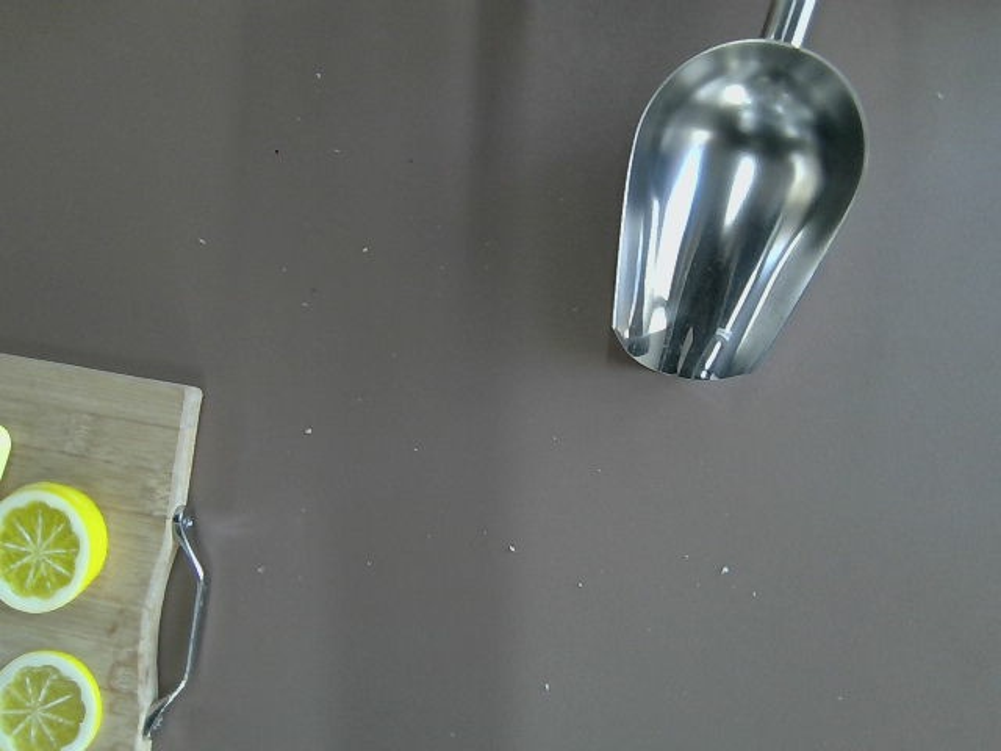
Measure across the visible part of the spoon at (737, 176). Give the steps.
Physical span ≈ 14.5 cm
Endpoints: (644, 363), (801, 49)
Span in pixels = √((801 − 644)² + (363 − 49)²) = 351 px
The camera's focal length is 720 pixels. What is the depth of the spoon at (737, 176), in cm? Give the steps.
Distance = focal length × physical span / span in pixels = 720 × 14.5 / 351 = 29.7 cm
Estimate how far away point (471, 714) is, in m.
0.354
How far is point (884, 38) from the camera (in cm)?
33.8
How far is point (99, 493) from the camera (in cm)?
35.5
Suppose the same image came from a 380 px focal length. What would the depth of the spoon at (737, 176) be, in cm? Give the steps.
Distance = focal length × physical span / span in pixels = 380 × 14.5 / 351 = 15.7 cm
